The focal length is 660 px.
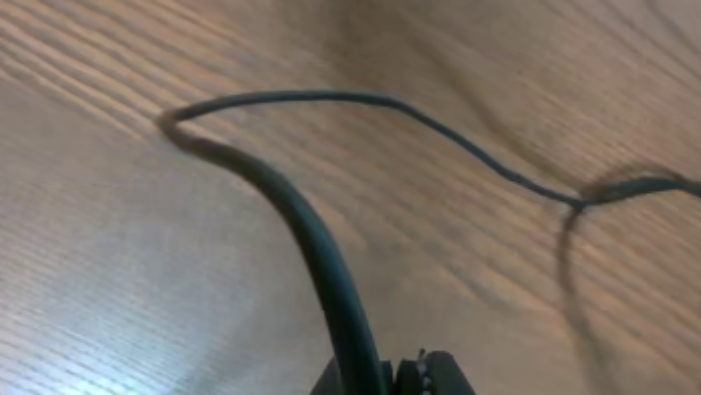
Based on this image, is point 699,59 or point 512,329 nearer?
point 512,329

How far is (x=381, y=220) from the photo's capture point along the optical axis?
15.44 inches

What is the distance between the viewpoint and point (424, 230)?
396 millimetres

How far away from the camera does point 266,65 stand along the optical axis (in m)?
0.385

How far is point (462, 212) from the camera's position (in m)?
0.400

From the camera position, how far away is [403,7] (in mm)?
401

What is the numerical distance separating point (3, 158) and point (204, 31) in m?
0.128

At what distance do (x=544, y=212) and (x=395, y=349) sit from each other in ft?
0.414

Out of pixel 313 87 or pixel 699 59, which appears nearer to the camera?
pixel 313 87

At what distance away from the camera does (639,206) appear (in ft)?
1.379

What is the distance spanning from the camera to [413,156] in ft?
1.303

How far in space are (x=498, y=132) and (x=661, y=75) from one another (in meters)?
0.127

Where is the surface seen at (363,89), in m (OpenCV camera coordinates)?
(0.008, -0.065, 0.394)

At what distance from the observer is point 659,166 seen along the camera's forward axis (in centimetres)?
42.4

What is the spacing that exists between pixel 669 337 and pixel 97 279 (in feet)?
1.155

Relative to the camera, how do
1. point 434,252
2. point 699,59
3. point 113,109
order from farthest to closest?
point 699,59
point 434,252
point 113,109

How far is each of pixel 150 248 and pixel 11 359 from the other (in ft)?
0.290

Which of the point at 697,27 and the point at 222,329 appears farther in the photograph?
the point at 697,27

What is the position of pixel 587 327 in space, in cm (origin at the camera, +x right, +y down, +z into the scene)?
(15.0, 8.2, 41.0)

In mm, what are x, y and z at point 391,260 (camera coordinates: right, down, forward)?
(25, 37, 392)

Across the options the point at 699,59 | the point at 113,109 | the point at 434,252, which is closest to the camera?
the point at 113,109

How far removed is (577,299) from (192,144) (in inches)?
9.98

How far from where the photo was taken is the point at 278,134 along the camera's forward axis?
38.5 centimetres
